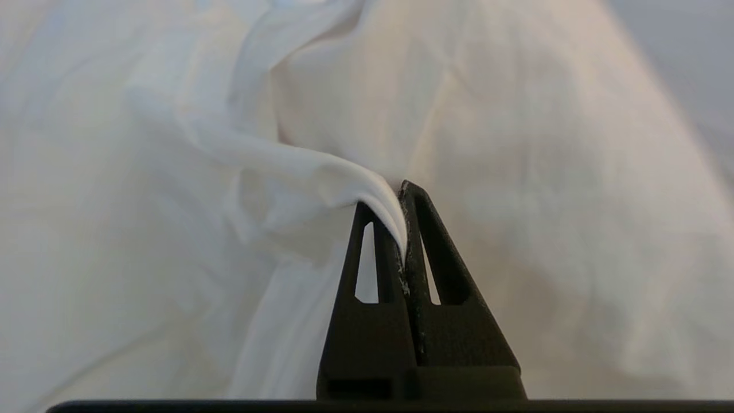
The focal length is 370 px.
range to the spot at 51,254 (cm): 24
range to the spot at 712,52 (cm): 43
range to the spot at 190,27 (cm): 32
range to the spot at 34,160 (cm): 26
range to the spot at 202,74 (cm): 29
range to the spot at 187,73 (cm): 29
